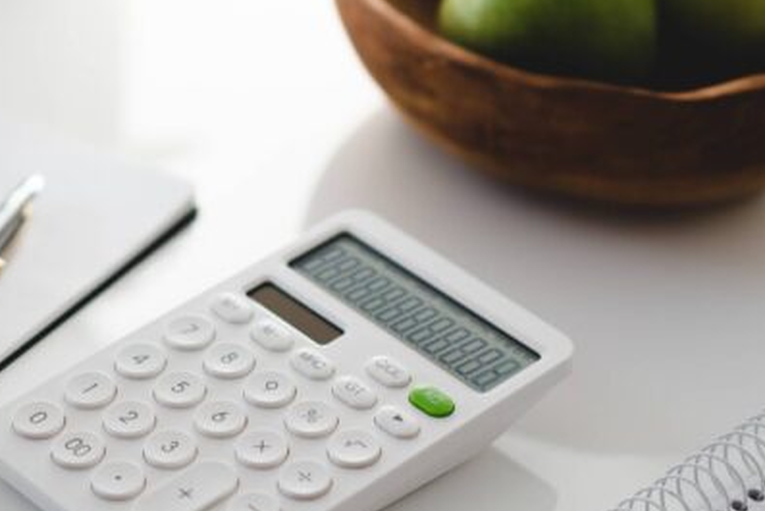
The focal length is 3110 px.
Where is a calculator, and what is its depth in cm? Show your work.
Pixel: (272, 407)
Opposite edges: (35, 502), (527, 313)
Size in pixels = √((527 - 35)² + (502 - 313)²) = 527 px
Real size ≈ 15.5 cm
Distance = focal length · real size / size in pixels = 3110 · 15.5 / 527 = 91.5 cm
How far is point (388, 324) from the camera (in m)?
0.95
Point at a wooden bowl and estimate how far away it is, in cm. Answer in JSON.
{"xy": [577, 112], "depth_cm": 99.9}
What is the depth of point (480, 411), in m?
0.91
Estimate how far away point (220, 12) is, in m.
1.17
